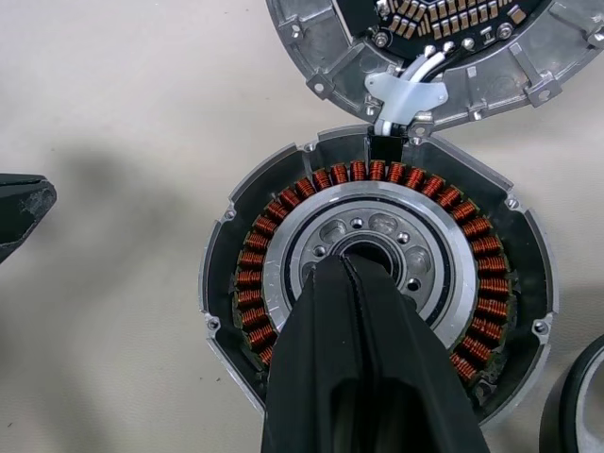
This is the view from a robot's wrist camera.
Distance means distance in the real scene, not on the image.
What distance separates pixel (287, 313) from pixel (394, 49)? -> The distance is about 8.1cm.
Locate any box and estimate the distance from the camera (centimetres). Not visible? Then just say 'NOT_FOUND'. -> NOT_FOUND
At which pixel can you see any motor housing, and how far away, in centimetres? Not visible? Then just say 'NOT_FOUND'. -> (434, 266), 10.2cm
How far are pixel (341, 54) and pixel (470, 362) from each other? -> Looks like 9.1cm.
